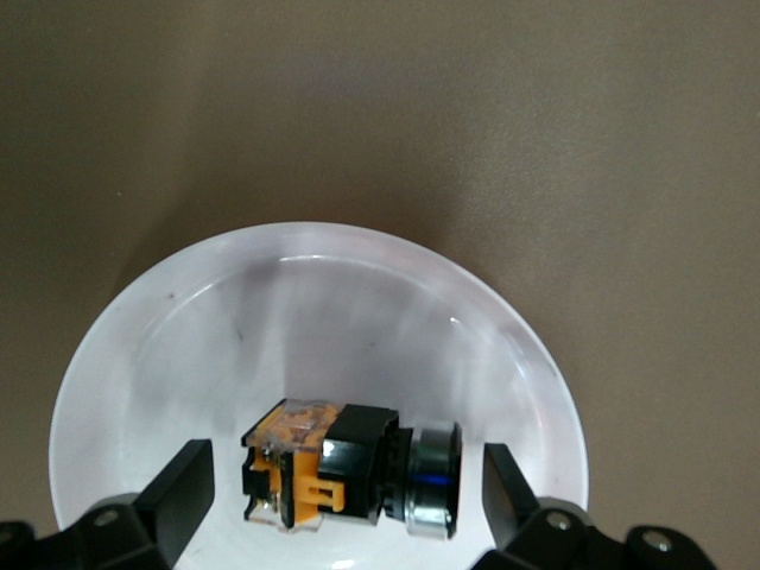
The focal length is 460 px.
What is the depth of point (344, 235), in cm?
15.0
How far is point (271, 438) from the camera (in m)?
0.141
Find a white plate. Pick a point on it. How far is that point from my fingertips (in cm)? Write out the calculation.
Where the fingertips would meet: pixel (352, 454), depth ~ 16.4 cm
White plate: pixel (265, 314), depth ~ 16.4 cm
Forward = object depth - fingertip depth = 16.4 - 16.4 = 0.0 cm
Right of the fingertips ~ -3.1 cm
Down from the fingertips ~ -5.0 cm
Straight-line distance = sqrt(forward**2 + right**2 + down**2) = sqrt(0.0**2 + (-3.1)**2 + (-5.0)**2) = 5.9 cm
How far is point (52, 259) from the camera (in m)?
0.167
